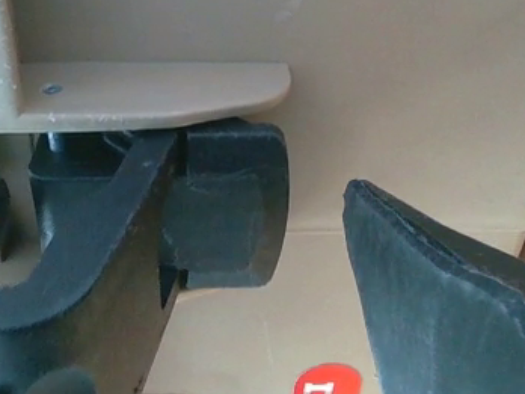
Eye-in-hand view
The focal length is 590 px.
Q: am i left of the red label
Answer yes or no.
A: yes
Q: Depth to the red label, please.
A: 21.9 cm
